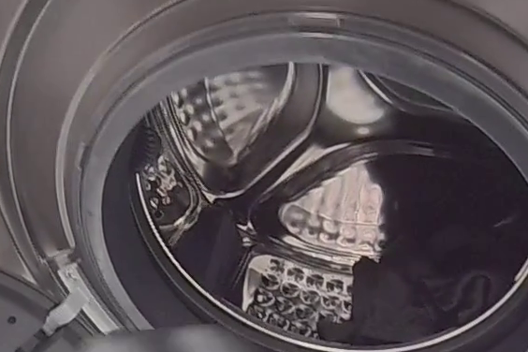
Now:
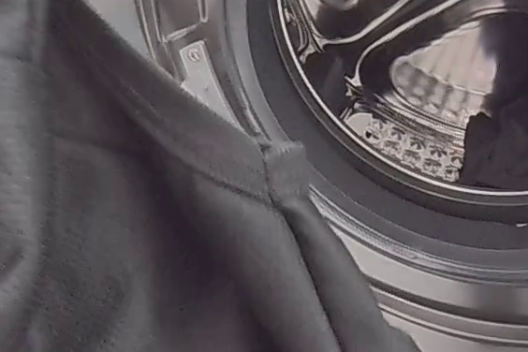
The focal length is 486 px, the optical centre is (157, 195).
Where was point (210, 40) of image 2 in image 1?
[81, 263]
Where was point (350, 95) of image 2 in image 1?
[246, 242]
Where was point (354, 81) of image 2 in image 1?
[248, 228]
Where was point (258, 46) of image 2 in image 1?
[125, 257]
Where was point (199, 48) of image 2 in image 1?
[74, 269]
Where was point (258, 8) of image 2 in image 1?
[120, 225]
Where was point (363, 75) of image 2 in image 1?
[256, 222]
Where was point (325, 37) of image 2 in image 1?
[214, 193]
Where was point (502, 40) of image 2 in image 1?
[378, 180]
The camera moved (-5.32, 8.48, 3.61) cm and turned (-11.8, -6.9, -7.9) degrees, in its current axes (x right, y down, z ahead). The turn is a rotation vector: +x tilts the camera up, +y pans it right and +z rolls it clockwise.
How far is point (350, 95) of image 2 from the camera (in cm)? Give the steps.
In image 1: (246, 242)
Lens distortion: too large to triangulate
Depth ≈ 60.4 cm
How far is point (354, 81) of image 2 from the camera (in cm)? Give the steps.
In image 1: (248, 228)
Lens distortion: too large to triangulate
Depth ≈ 60.4 cm
